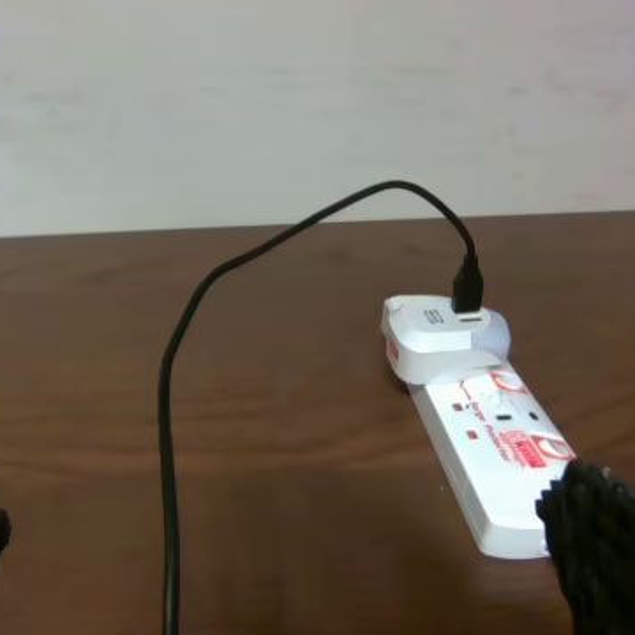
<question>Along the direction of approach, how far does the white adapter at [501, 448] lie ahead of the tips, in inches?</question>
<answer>Around 7 inches.</answer>
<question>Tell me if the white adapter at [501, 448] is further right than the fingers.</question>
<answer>Yes.</answer>
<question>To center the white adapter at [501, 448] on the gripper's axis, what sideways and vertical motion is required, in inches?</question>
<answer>Right 5 inches, down 5 inches.</answer>
